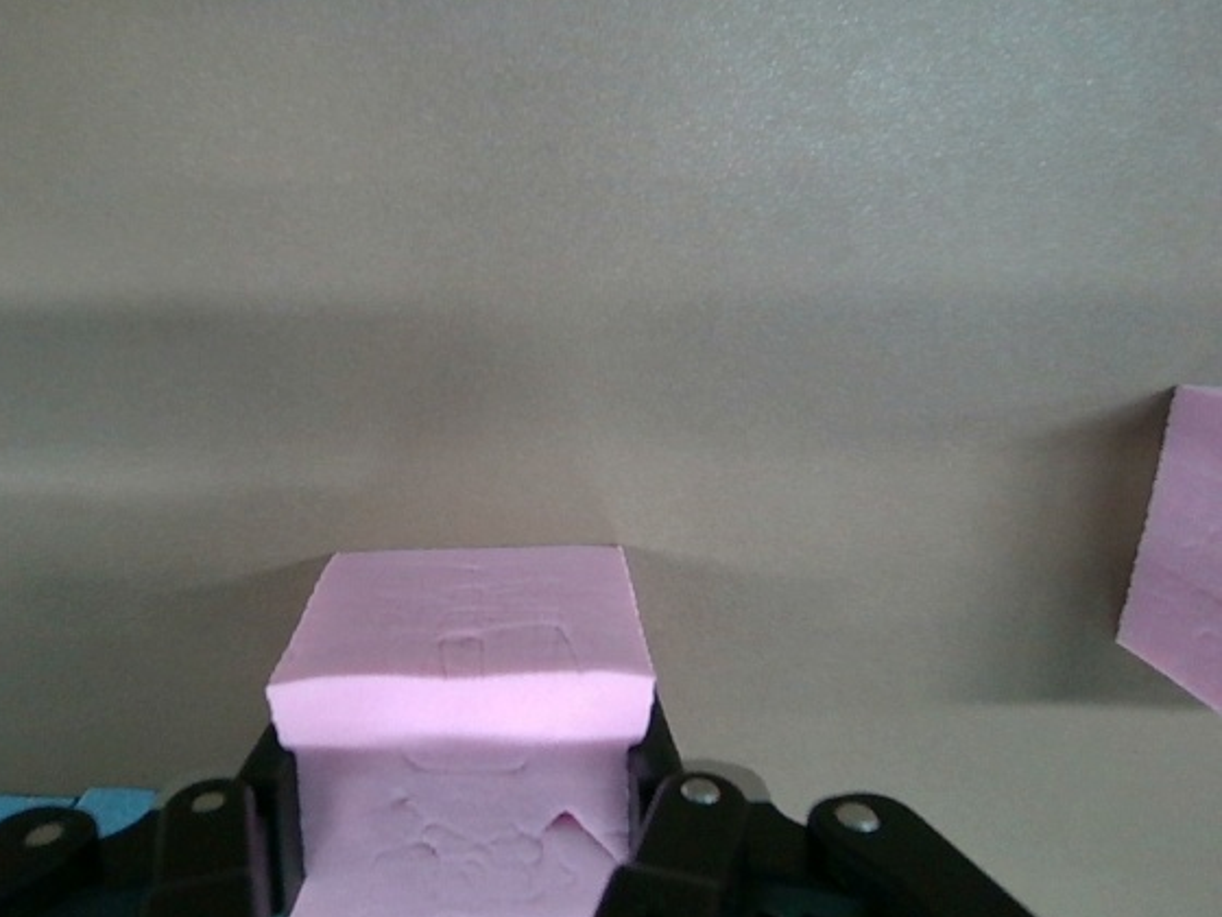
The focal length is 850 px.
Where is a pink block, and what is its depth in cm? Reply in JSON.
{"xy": [1170, 623], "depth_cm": 17.6}
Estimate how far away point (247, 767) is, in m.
0.125
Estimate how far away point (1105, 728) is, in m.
0.195
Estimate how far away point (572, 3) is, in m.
0.159
